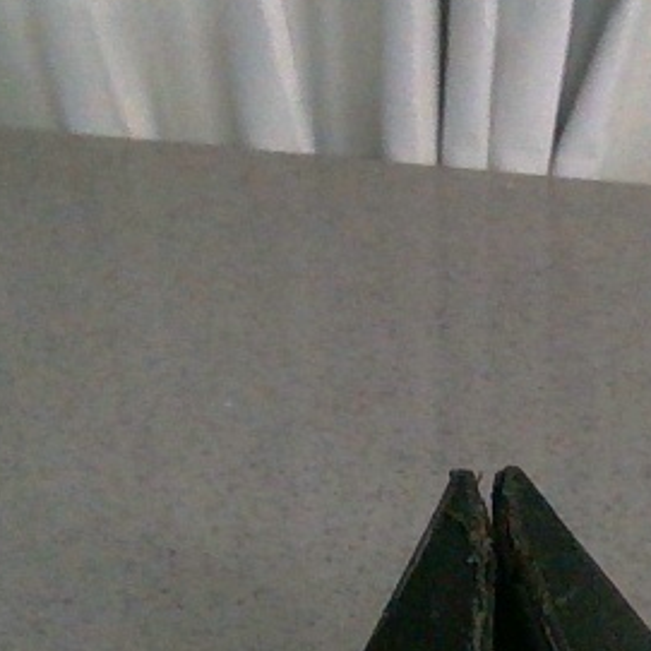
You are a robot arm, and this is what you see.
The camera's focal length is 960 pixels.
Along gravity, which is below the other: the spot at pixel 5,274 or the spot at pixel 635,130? the spot at pixel 5,274
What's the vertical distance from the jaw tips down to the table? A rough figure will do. 9 in
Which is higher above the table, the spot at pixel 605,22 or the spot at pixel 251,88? the spot at pixel 605,22
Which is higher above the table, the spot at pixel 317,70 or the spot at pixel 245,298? the spot at pixel 317,70
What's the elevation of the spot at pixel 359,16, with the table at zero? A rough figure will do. 4 in
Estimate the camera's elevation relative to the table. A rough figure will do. 12 in
